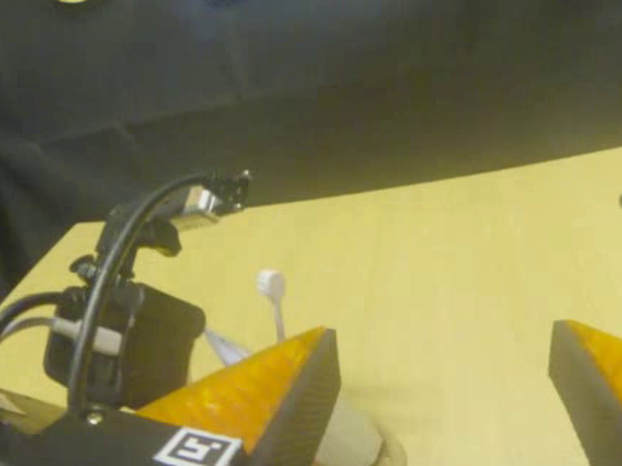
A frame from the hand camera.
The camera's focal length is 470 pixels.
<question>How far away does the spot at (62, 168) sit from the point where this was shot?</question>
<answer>around 89.9 cm</answer>
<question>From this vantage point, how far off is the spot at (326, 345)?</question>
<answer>around 15.3 cm</answer>
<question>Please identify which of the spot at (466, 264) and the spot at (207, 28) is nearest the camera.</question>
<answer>the spot at (466, 264)</answer>
